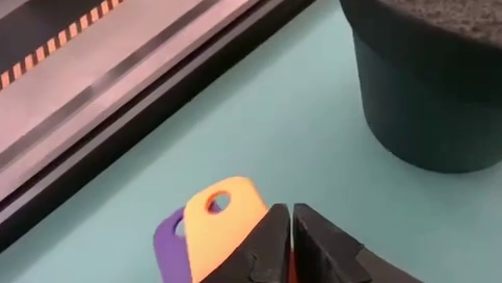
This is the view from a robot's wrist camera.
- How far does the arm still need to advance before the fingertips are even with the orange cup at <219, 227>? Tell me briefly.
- Close to 0.5 centimetres.
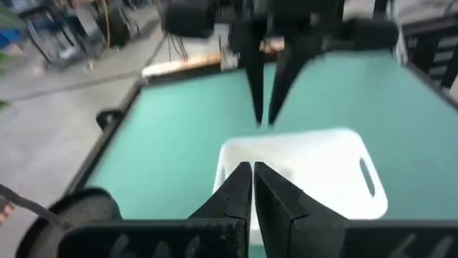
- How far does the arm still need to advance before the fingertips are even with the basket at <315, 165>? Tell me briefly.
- Close to 23.0 centimetres.
